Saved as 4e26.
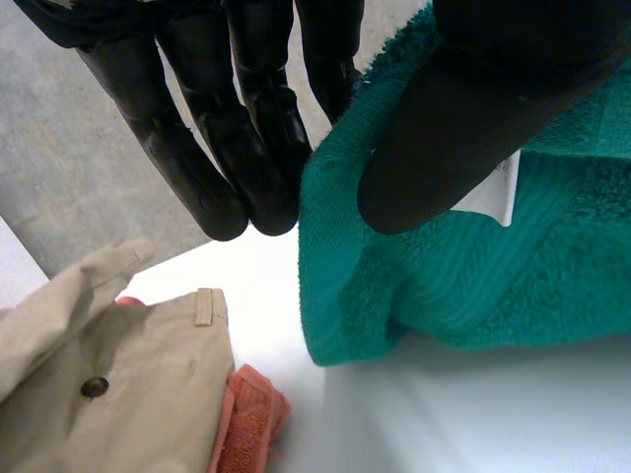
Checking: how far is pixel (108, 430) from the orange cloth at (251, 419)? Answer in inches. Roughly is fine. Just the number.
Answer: 3
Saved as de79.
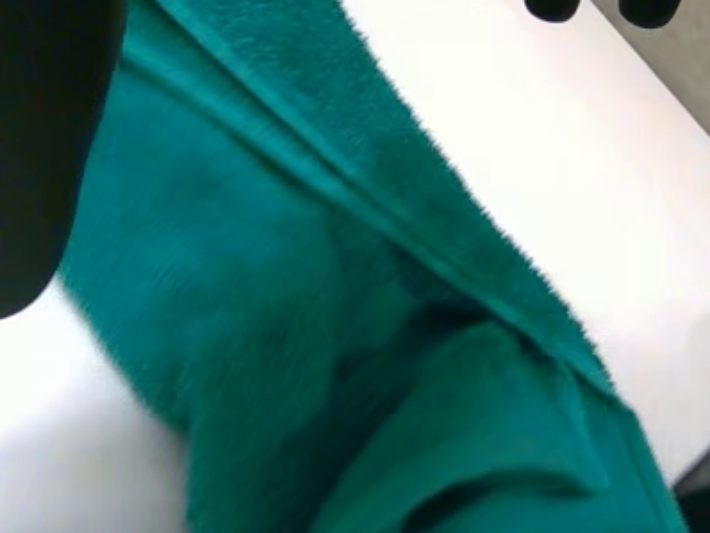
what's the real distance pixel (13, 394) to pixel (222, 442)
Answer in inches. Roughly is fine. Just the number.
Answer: 2
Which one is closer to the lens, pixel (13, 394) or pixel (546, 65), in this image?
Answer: pixel (13, 394)
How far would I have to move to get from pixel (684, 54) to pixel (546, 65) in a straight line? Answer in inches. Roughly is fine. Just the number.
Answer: 8
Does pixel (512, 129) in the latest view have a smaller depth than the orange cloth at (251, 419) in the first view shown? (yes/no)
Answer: no
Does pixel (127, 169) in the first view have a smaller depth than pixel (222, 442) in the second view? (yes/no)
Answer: no
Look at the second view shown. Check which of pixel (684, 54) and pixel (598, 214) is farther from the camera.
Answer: pixel (684, 54)
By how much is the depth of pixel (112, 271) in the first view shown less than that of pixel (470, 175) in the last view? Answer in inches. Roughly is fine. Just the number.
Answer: 4
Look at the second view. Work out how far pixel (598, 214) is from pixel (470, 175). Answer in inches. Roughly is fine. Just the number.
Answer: 4
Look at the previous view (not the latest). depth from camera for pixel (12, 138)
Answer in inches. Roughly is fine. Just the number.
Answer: 20
